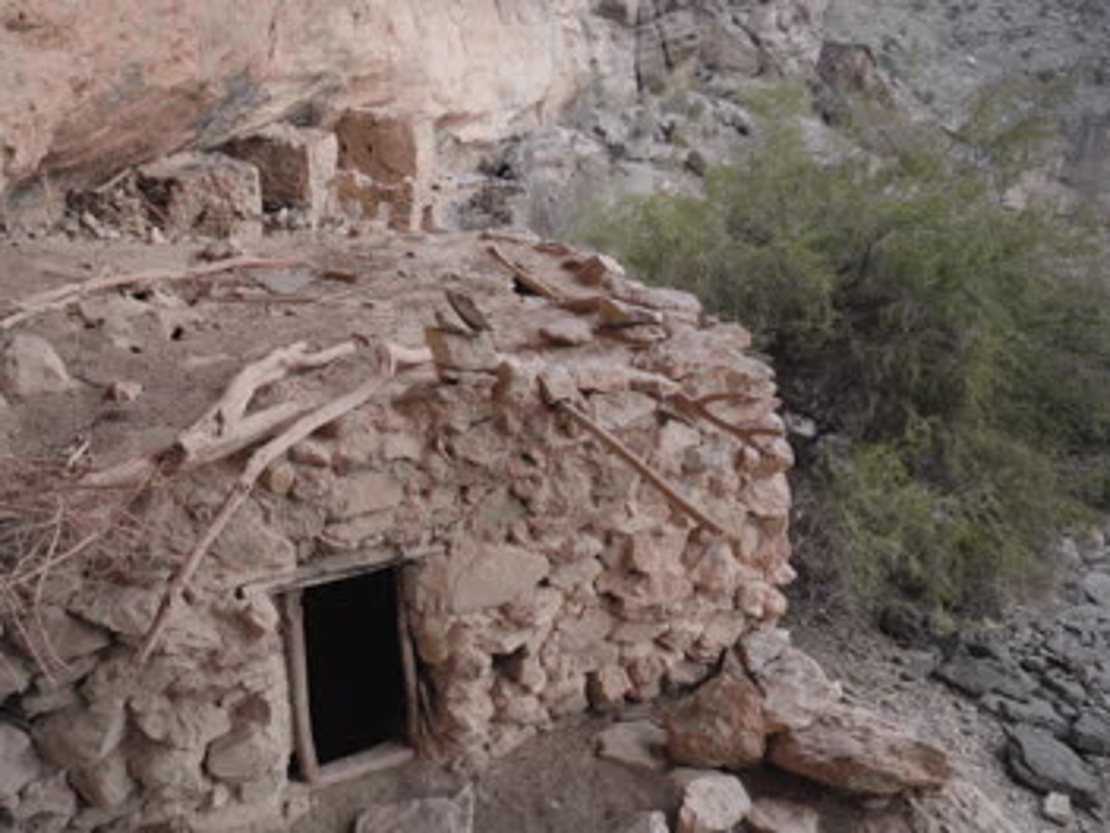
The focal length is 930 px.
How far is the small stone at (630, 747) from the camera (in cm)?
301.8
